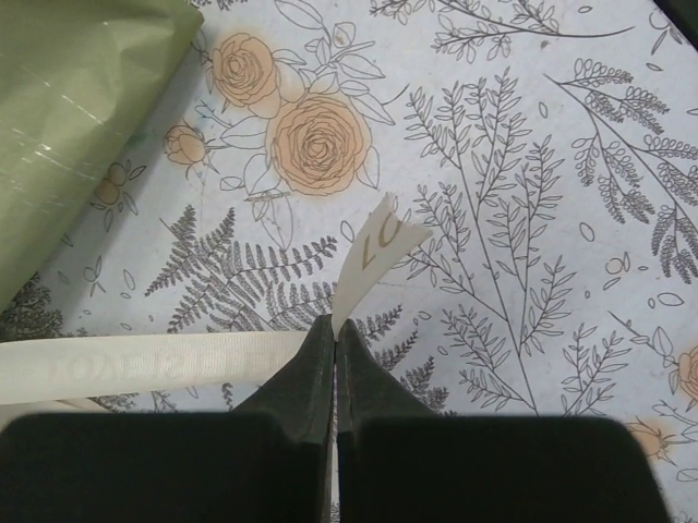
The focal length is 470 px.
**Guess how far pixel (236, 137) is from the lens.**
19.1 centimeters.

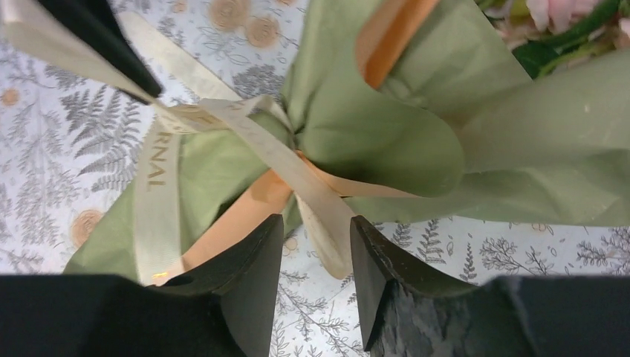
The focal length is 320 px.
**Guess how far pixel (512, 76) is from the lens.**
17.4 centimeters.

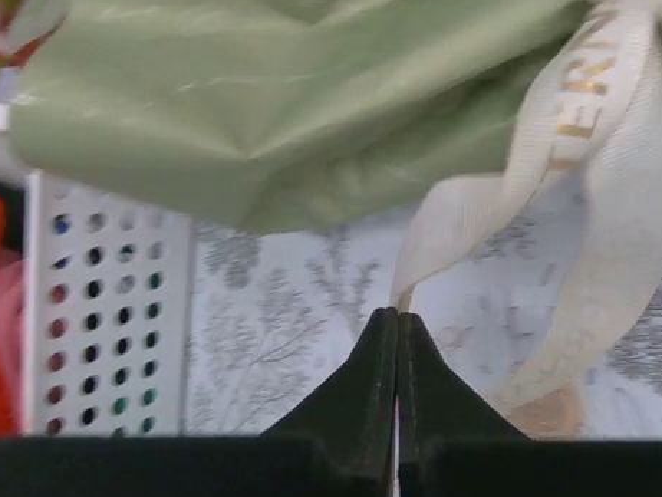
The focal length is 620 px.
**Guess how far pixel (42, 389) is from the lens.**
27.4 centimeters.

